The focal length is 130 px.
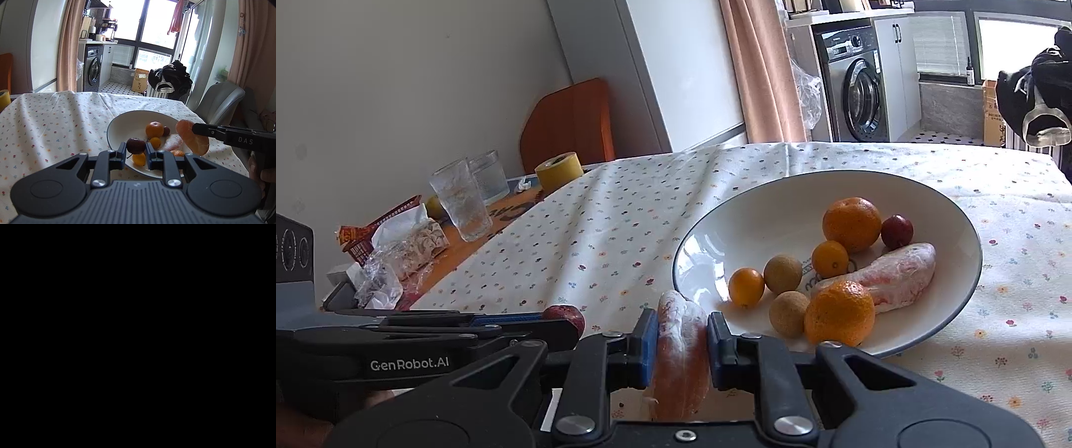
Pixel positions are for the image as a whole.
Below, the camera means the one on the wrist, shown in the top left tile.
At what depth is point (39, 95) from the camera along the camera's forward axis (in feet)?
1.234

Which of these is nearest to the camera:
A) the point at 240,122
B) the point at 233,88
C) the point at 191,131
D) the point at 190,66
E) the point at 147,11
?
the point at 191,131

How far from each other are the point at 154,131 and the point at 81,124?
6.91 inches

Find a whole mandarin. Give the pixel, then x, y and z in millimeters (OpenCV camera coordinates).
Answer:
[155, 129], at (42, 34, 287)

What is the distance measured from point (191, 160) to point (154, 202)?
0.046 m

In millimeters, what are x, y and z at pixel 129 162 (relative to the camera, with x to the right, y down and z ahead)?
(-12, 81, 206)

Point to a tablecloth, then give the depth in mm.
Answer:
(52, 120), 282 mm

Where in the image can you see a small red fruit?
(166, 131)

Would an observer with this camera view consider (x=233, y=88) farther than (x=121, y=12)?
No

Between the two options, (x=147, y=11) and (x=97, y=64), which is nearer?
(x=97, y=64)

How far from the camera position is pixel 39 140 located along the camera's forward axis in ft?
0.701

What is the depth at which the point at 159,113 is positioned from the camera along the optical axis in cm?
34.9

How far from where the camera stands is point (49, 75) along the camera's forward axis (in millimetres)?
864

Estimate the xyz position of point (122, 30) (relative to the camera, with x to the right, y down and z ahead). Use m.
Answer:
(-0.303, -1.870, 2.366)

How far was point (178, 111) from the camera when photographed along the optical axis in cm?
47.6

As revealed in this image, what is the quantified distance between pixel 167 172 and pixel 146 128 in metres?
0.225

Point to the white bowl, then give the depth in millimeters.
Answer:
(120, 120), 294 millimeters

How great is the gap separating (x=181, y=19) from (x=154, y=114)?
2.077m

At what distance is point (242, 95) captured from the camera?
73.3cm

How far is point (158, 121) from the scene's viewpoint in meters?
0.340

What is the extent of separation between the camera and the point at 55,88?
995mm
